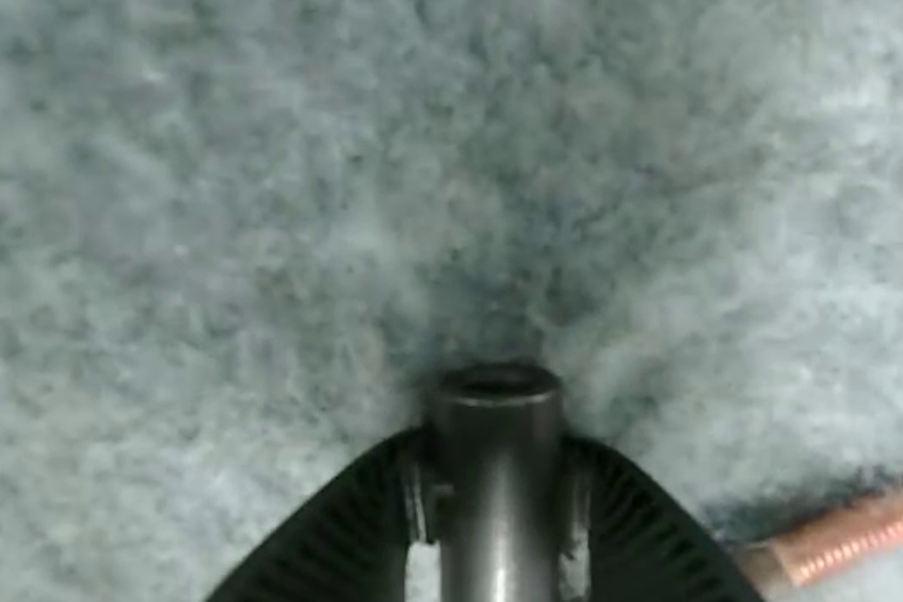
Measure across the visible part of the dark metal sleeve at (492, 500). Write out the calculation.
True size: about 1.7 cm
Endpoints: (437, 500), (559, 500)
Size in pixels = 559 - 437 = 122 px
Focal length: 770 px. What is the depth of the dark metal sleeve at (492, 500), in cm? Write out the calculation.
Distance from the camera = focal length * true size / size in pixels = 770 * 1.7 / 122 = 10.7 cm
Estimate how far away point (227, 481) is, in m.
0.11
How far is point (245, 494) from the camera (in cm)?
11.1
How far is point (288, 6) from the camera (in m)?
0.09
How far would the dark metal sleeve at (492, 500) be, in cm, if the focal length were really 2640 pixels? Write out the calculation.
Distance from the camera = focal length * true size / size in pixels = 2640 * 1.7 / 122 = 36.8 cm
